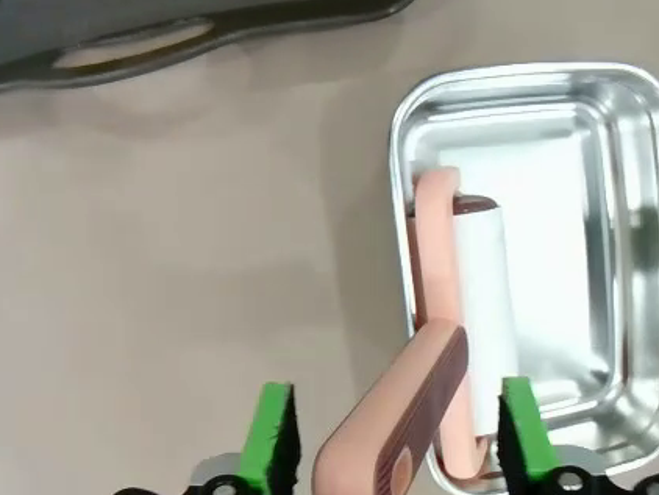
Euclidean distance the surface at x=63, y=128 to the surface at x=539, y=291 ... 257 mm
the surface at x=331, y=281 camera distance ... 274 mm
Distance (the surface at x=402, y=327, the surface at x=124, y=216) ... 149 mm
